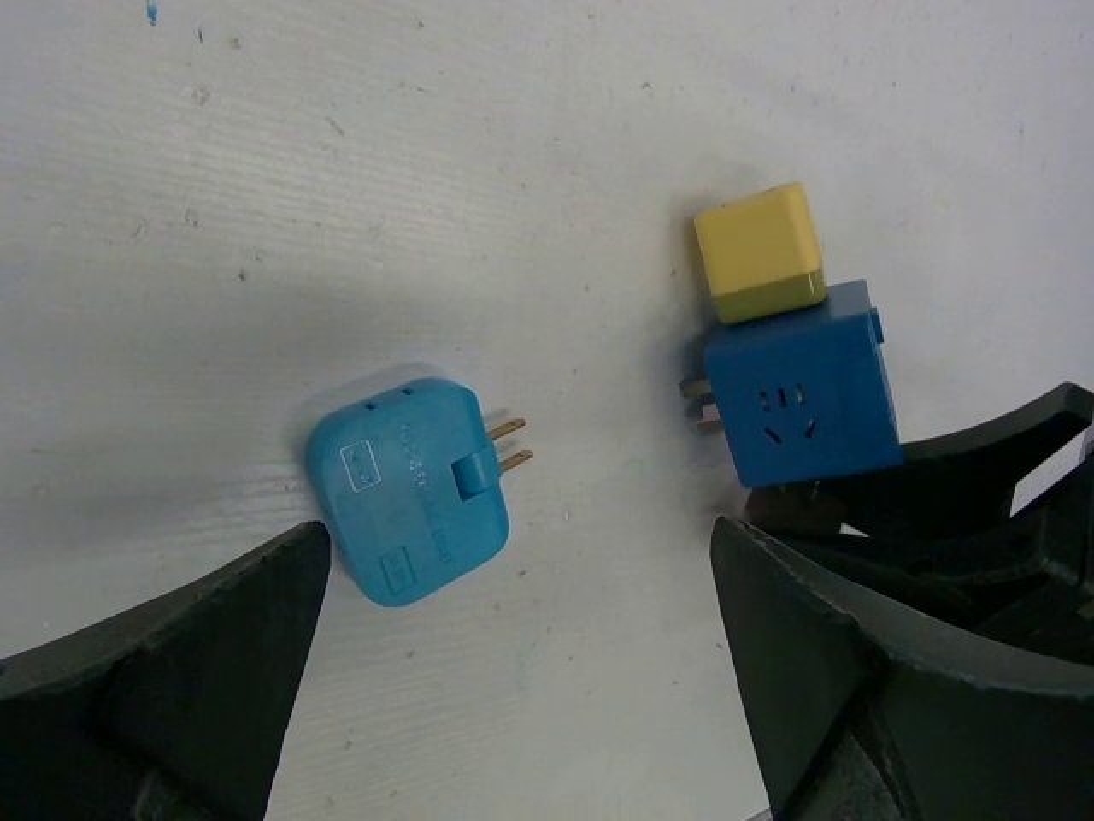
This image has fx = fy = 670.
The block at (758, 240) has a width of 41 mm.
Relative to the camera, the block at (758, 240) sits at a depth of 248 mm.
